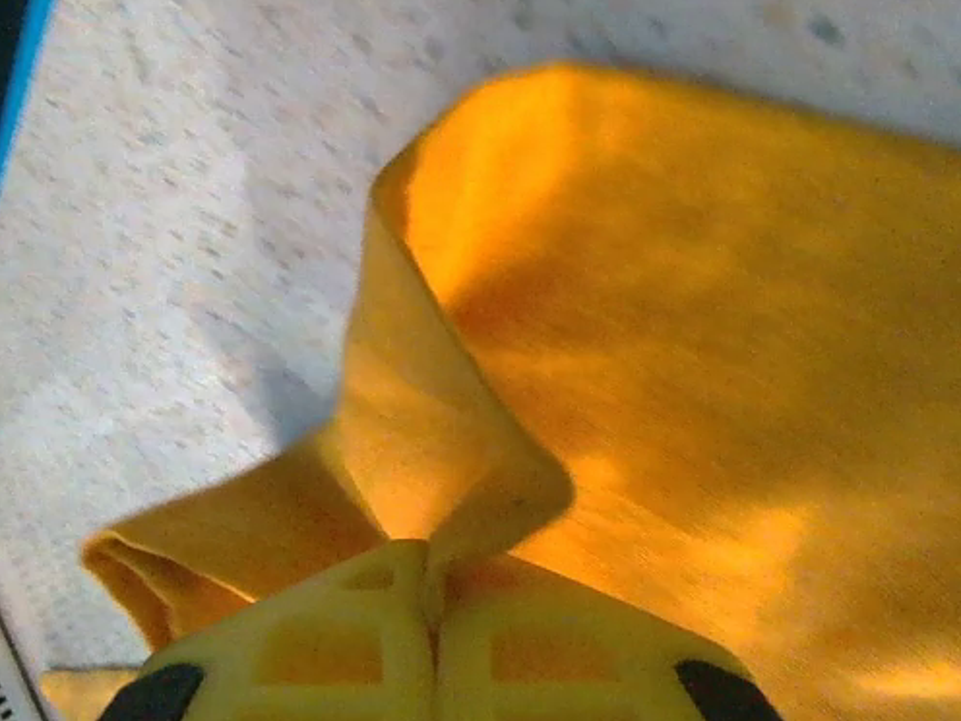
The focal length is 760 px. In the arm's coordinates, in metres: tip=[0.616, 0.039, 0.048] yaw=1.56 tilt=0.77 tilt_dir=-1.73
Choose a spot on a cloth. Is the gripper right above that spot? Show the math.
Cloth: pixel (696, 347)
Where the gripper would land: (571, 482)
Offset right in the picture ≈ 0.016 m
Offset up in the picture ≈ 0.026 m
Picture right, in the arm's axes = (cos(yaw), sin(yaw)) = (cos(1.56), sin(1.56)) = (0.011, 1.000)
Picture up, in the arm's axes = (-sin(yaw), cos(yaw)) = (-1.000, 0.011)
Move = offset right · picture right + offset up · picture up = 0.016 · (0.011, 1.000) + 0.026 · (-1.000, 0.011) = (-0.026, 0.016) m
New position = tip + move = (0.616, 0.039) + (-0.026, 0.016) = (0.590, 0.055) m
Length of the move = √((-0.026)² + 0.016²) = 0.031 m
Lined up (within 0.02 m)? 0.031 ≥ 0.02, so no
